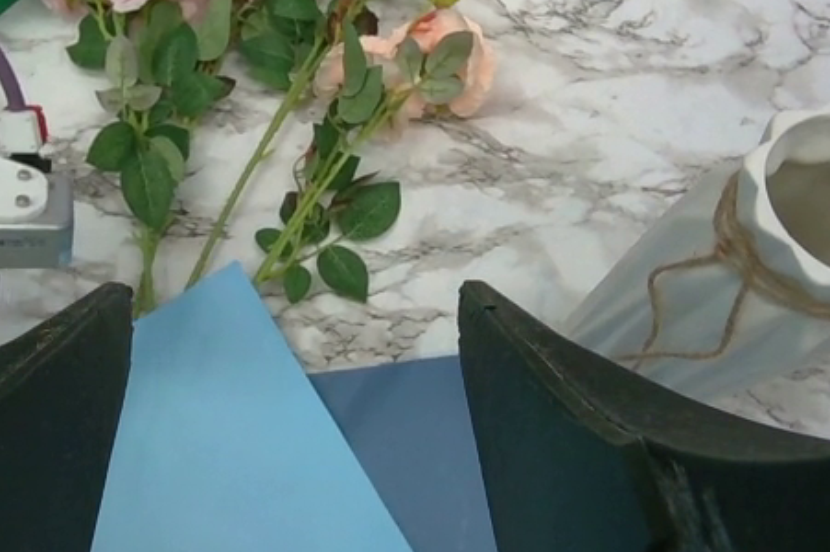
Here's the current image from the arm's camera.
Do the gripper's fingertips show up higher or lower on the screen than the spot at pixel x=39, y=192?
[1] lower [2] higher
[1]
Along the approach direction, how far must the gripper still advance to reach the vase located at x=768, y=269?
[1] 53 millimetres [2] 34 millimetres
[1]
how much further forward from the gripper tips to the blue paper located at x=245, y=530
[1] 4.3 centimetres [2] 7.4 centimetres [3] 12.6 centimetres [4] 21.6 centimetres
[1]
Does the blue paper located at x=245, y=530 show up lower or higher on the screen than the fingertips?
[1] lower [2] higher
[1]
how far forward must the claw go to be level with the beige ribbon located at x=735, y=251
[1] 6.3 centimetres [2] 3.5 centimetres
[1]
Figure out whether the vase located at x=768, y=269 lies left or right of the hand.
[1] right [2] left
[1]
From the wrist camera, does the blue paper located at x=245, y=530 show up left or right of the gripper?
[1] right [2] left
[2]
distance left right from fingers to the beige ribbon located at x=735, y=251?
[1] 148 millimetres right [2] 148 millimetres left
[1]
